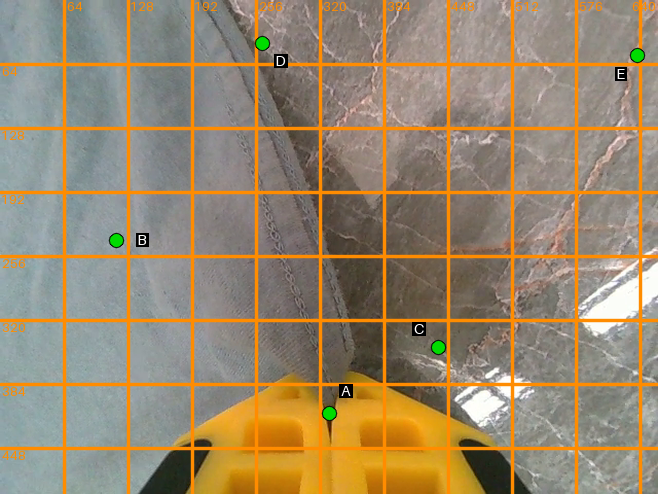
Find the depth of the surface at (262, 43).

The surface at (262, 43) sits about 10.5 centimeters away.

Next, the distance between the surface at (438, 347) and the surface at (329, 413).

I'd say 4.4 centimeters.

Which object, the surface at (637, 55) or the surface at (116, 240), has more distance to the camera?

That would be the surface at (116, 240).

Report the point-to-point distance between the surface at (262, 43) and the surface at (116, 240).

Looks like 7.9 centimeters.

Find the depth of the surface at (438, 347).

The camera is 10.8 centimeters from the surface at (438, 347).

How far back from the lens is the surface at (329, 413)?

Maybe 7.5 centimeters.

